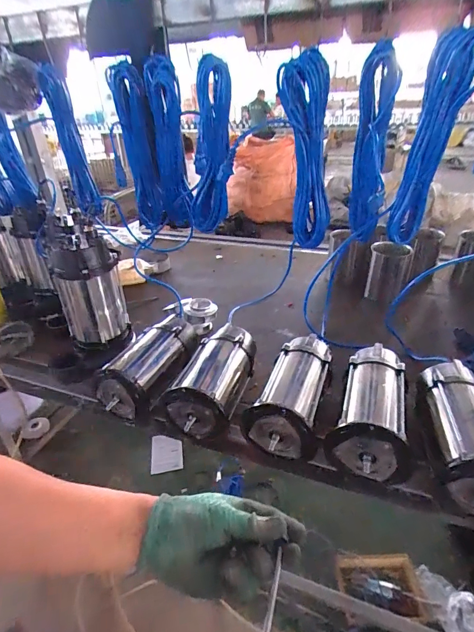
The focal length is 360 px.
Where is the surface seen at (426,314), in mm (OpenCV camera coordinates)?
(596, -5, 1124)

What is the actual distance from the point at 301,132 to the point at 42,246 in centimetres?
79.5

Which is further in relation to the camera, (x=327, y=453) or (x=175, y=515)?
(x=327, y=453)

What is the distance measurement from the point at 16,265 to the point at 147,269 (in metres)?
0.457

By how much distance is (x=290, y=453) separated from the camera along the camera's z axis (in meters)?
0.663

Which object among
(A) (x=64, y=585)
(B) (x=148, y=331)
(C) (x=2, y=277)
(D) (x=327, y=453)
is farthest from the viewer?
(C) (x=2, y=277)

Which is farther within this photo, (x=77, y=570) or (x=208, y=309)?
(x=208, y=309)

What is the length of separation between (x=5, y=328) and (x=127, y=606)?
98.0 cm

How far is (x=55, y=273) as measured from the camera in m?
0.790

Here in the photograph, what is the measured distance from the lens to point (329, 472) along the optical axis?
0.661m

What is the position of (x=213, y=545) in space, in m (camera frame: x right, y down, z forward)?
(-0.022, 0.220, 0.343)

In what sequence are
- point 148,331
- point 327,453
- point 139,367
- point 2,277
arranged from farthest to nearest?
1. point 2,277
2. point 148,331
3. point 139,367
4. point 327,453

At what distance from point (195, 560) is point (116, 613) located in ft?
3.736

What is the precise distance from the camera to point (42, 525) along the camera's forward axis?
0.327 m

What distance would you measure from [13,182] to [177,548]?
1.182 m

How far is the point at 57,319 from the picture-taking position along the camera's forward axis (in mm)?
1105

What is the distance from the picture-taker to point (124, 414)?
76.3cm

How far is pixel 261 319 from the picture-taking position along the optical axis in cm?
106.5

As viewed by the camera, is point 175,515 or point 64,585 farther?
point 64,585

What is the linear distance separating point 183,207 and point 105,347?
43.6cm

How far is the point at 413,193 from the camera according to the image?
0.722 metres

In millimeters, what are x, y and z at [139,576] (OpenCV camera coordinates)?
(-333, 894, 1227)

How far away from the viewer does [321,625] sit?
111.1cm
